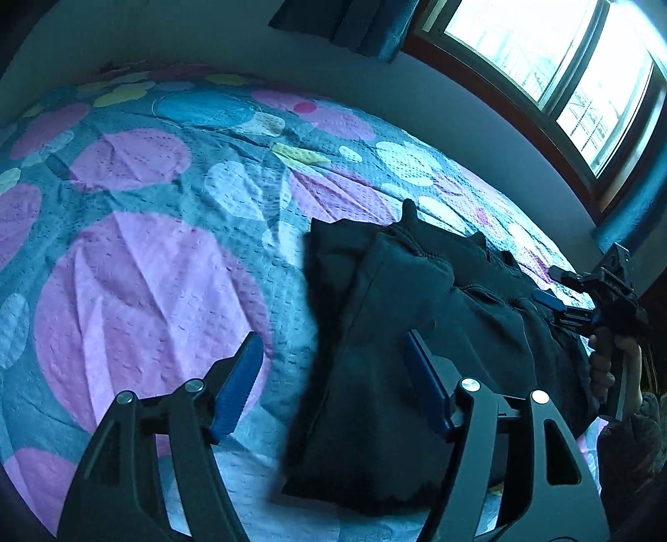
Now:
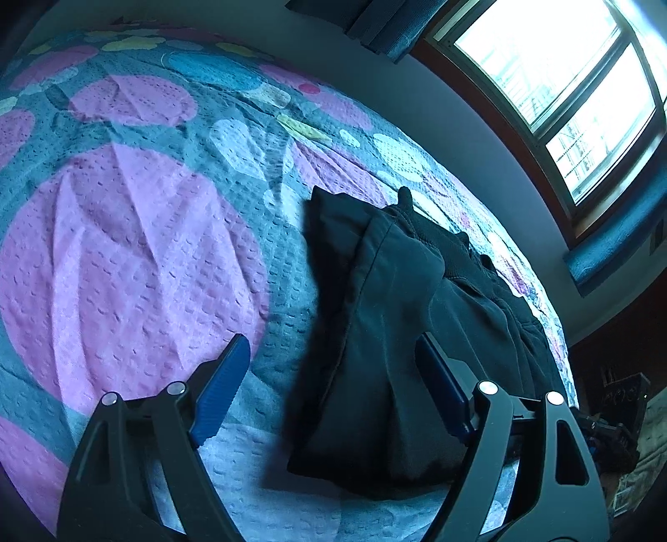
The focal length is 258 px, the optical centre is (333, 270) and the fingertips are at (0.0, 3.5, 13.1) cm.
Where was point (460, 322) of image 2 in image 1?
[469, 339]
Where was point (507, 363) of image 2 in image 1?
[523, 374]
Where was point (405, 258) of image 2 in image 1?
[405, 281]
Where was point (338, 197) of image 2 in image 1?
[336, 225]
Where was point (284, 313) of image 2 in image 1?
[286, 351]
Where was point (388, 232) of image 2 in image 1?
[386, 259]
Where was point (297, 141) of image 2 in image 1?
[294, 170]
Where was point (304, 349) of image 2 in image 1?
[305, 384]
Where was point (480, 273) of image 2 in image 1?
[500, 273]
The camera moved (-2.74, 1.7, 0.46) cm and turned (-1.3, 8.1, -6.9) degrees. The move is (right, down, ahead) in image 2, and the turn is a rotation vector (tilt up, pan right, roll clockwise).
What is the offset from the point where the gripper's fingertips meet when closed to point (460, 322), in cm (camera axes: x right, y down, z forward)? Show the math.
In image 1: (469, 339)
Lens distortion: noticeable, but triangulation still works here
With the camera's turn undone = (469, 339) rotated by (1.3, -8.1, 6.9) degrees = (417, 342)
Shift in x = 417 - 460 = -43 px
Pixels from centre = 417 - 333 = 84 px
Depth = (focal length × move right - pixels from centre × move ahead) / shift = (258 × (-2.74) - 84 × 0.46) / (-43) = (-706.92 - 38.64) / (-43) = -745.56 / (-43) = 17.3 cm
Right of the camera ≈ 9.5 cm
Down from the camera ≈ 3.9 cm
From the fingertips = (right, down, depth) - fingertips = (9.5, 3.9, 17.3) - (0.0, 3.5, 13.1) = (9.5, 0.4, 4.2) cm
Between the fingers? no
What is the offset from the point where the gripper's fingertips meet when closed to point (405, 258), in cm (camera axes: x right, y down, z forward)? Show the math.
In image 1: (405, 281)
Lens distortion: small
With the camera's turn undone = (405, 281) rotated by (1.3, -8.1, 6.9) degrees = (366, 281)
Shift in x = 366 - 405 = -39 px
Pixels from centre = 366 - 333 = 33 px
Depth = (focal length × move right - pixels from centre × move ahead) / shift = (258 × (-2.74) - 33 × 0.46) / (-39) = (-706.92 - 15.18) / (-39) = -722.1 / (-39) = 18.5 cm
Right of the camera = (x - centre x) × depth / focal length = (405 - 333) × 18.5 / 258 = 5.2 cm
Down from the camera = (y - centre y) × depth / focal length = (258 - 270) × 18.5 / 258 = -0.9 cm
From the fingertips = (right, down, depth) - fingertips = (5.2, -0.9, 18.5) - (0.0, 3.5, 13.1) = (5.2, -4.4, 5.4) cm
Between the fingers? no
